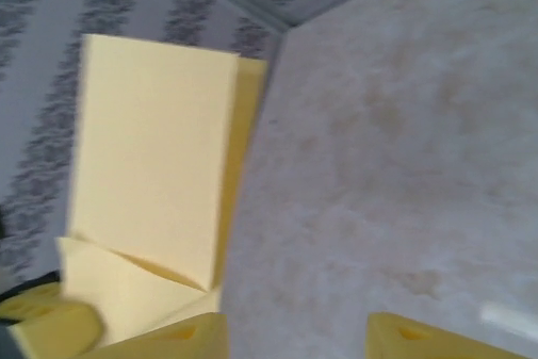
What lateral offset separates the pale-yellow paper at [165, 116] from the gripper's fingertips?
Left by 5.1 cm.

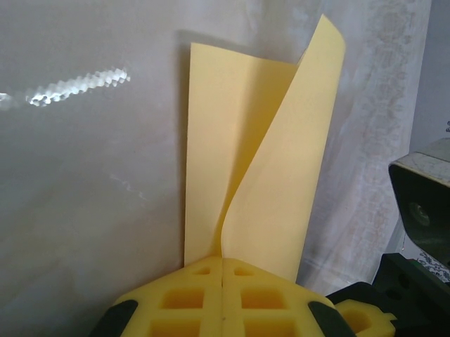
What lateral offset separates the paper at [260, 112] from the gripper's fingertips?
Right by 1.3 cm.

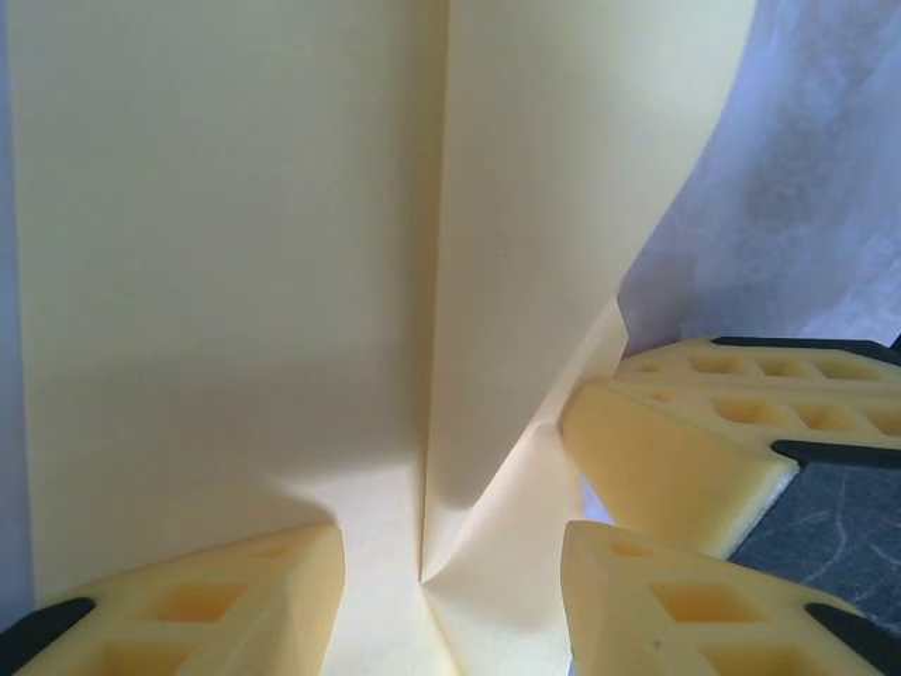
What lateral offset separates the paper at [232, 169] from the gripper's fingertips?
Left by 2.3 cm.

